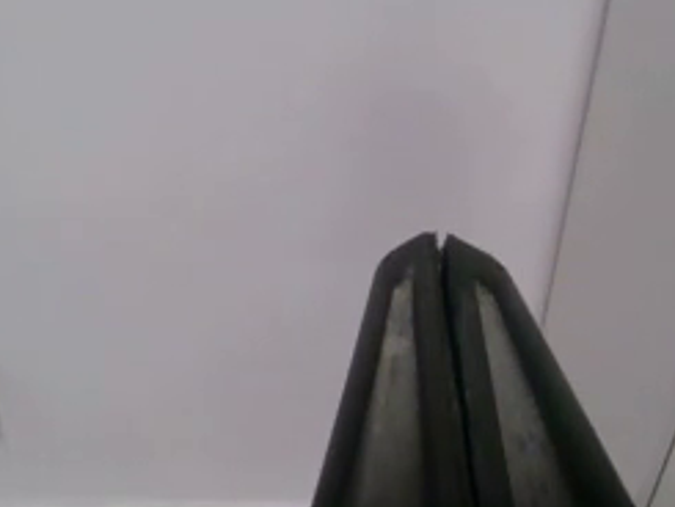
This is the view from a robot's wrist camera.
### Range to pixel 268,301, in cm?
Approximately 65.6 cm.

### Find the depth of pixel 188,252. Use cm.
Approximately 62.8 cm.

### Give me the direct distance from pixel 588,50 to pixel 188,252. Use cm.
Approximately 29.5 cm.

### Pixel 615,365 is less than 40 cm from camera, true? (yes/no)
No.

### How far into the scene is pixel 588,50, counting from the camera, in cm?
Approximately 53.7 cm.

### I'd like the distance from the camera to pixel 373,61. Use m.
Approximately 0.545 m.

